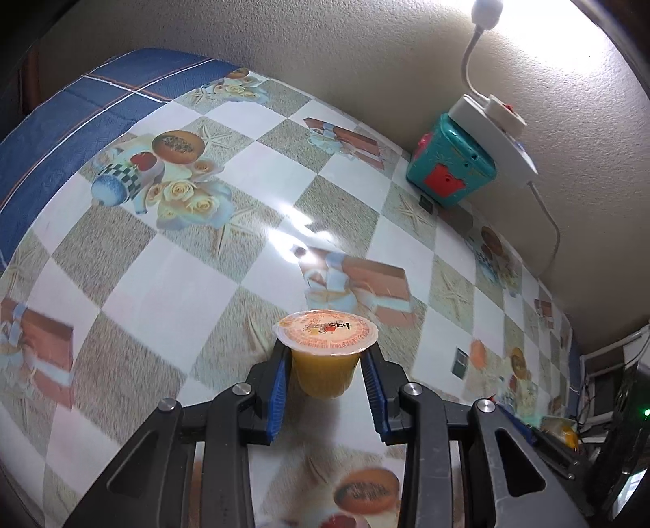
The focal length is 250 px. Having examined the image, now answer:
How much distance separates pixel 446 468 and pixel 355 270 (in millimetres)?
148

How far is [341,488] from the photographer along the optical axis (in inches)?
4.49

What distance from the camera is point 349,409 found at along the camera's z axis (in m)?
0.138

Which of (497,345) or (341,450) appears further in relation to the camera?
(497,345)

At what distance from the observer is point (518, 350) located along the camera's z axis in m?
0.237

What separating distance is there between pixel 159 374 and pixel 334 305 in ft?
0.381

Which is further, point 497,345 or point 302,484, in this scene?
point 497,345

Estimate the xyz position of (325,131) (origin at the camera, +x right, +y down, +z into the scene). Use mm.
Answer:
(1, -162, 240)

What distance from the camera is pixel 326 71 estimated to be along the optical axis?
23.7cm

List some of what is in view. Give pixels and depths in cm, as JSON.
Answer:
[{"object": "white power strip", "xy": [494, 133], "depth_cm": 17.6}, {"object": "orange jelly cup", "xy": [326, 351], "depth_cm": 9.9}]

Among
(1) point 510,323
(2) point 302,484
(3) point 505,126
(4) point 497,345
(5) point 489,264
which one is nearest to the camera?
(2) point 302,484

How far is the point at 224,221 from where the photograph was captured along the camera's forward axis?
0.505 feet

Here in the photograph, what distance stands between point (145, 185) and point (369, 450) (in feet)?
0.787

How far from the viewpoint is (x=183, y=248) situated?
0.136 m

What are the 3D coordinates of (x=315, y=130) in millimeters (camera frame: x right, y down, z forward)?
(-9, -159, 234)

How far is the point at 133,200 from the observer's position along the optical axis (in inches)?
5.15

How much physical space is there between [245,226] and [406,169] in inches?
8.40

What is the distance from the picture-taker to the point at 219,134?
18.2 centimetres
